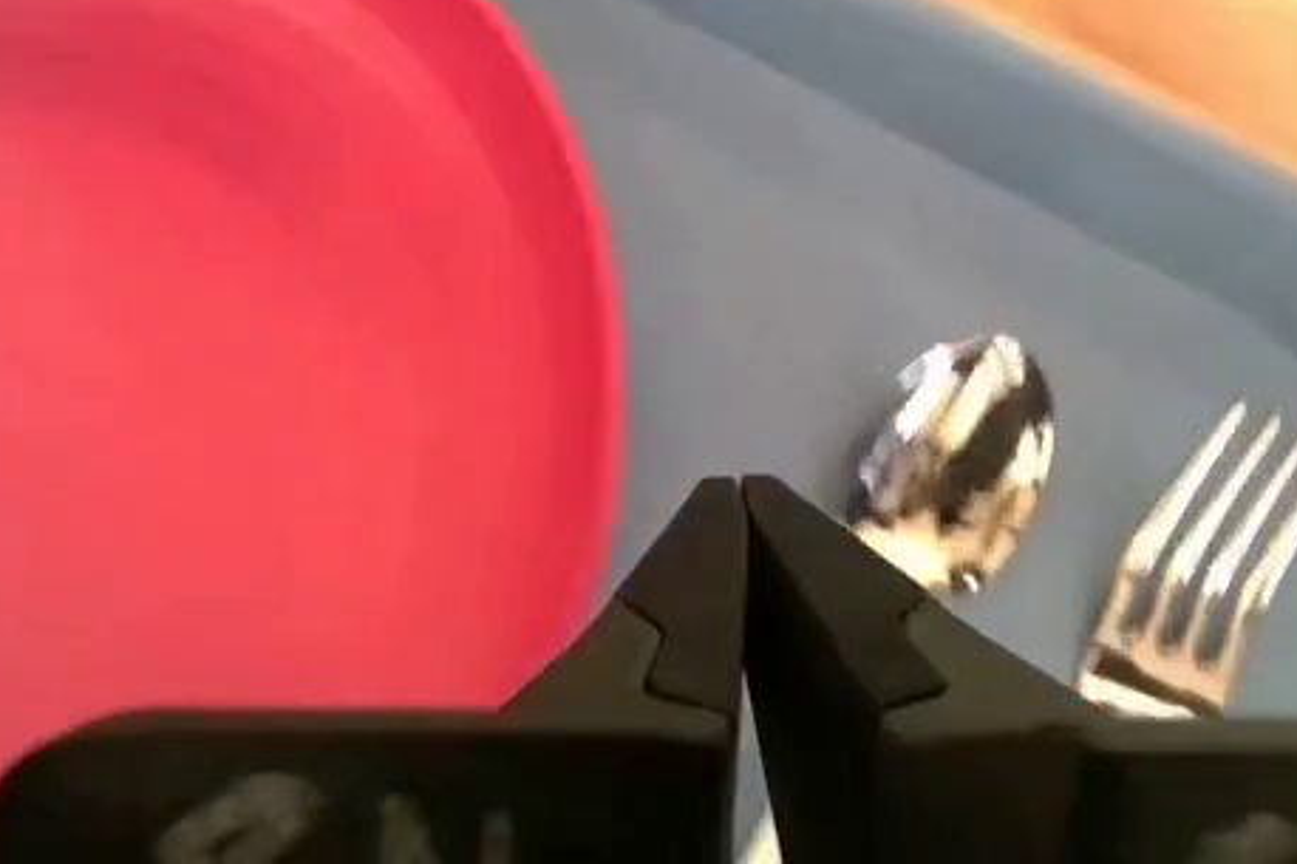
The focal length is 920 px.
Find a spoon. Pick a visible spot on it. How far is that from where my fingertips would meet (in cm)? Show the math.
Where the fingertips would meet: pixel (741, 509), depth ~ 10.9 cm
Spoon: pixel (955, 446), depth ~ 16.5 cm
Forward = object depth - fingertip depth = 16.5 - 10.9 = 5.6 cm
Right of the fingertips ~ 4.4 cm
Down from the fingertips ~ -0.2 cm
Total distance = sqrt(forward**2 + right**2 + down**2) = sqrt(5.6**2 + 4.4**2 + (-0.2)**2) = 7.1 cm
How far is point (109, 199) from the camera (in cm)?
18.6
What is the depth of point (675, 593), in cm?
7.3
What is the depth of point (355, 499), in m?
0.167
